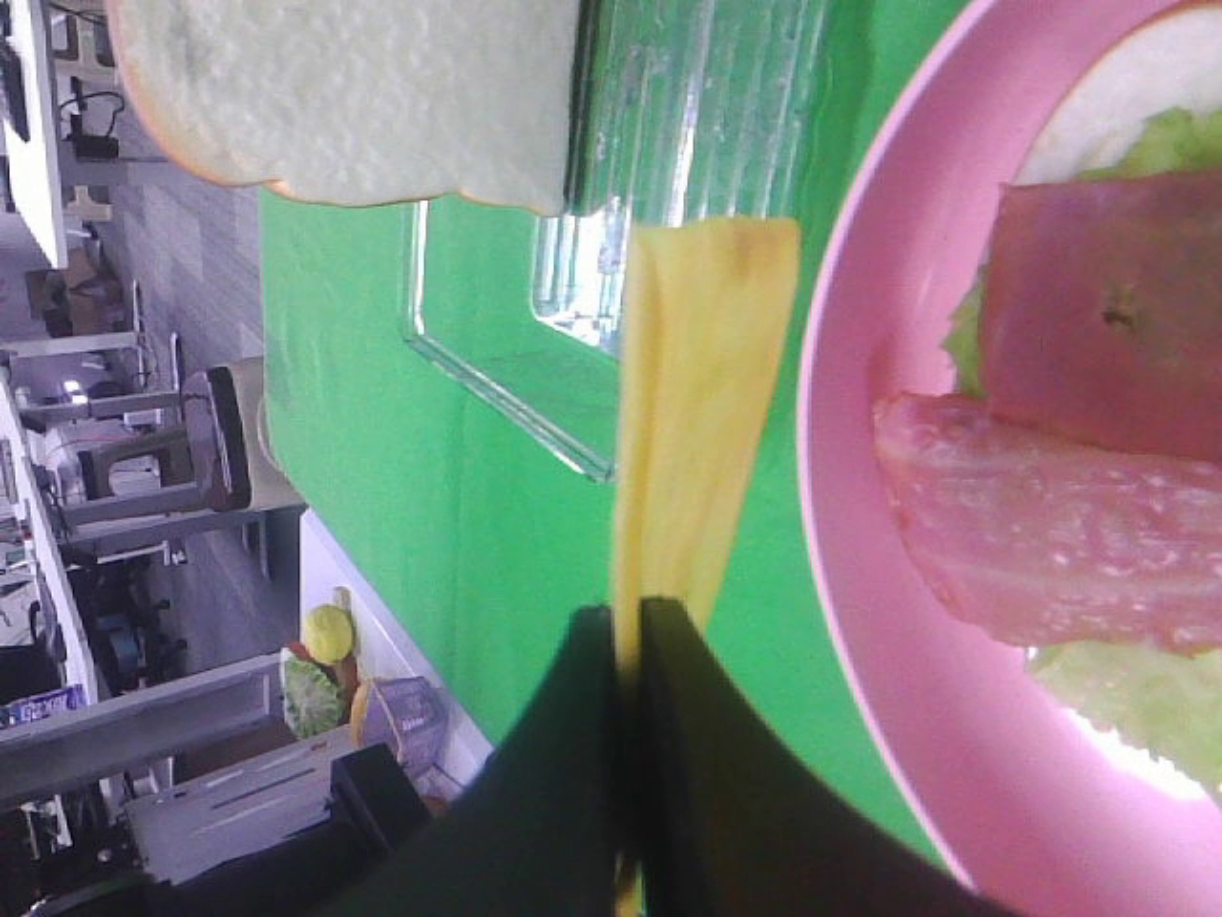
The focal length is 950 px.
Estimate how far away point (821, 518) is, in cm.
20.6
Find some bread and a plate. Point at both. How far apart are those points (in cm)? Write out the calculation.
Bread: at (350, 104), depth: about 27.3 cm
Plate: at (1058, 822), depth: about 19.3 cm
Difference in the image plane: about 23.7 cm
Depth difference = 27.3 - 19.3 = 8.0 cm
Straight-line distance = sqrt(difference in the image plane^2 + depth difference^2) = sqrt(23.7^2 + 8.0^2) = 25.0 cm
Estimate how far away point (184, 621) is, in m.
4.48
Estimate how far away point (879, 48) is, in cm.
21.7
